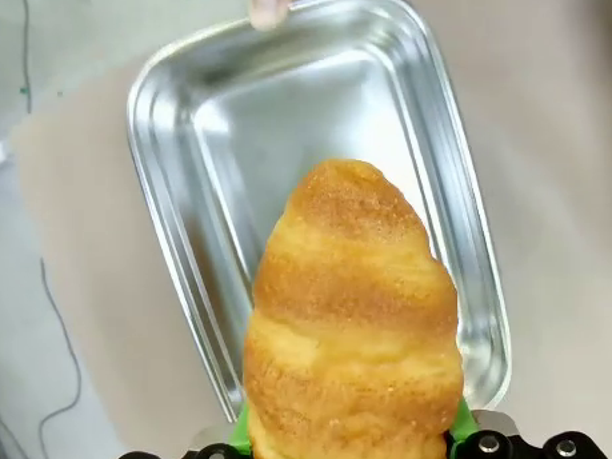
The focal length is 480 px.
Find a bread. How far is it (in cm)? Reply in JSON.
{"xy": [352, 346], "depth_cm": 9.8}
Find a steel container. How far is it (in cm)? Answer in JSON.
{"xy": [291, 132], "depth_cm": 22.9}
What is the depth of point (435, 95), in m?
0.18
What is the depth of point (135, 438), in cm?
27.6
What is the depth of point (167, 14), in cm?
105.7
